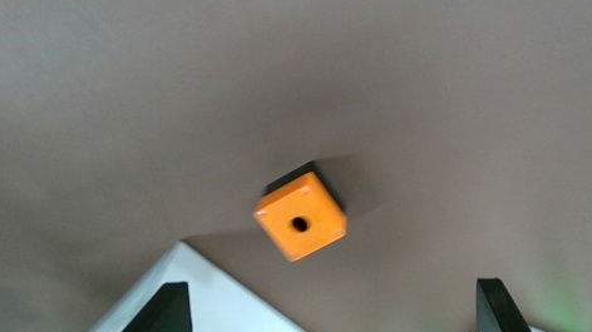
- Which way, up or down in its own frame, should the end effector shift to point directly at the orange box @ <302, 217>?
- down
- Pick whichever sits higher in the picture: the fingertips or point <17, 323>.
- the fingertips
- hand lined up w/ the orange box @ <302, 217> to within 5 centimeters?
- no
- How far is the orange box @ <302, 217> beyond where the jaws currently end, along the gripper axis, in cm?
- around 38.5 centimeters
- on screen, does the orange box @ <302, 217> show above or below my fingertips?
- above
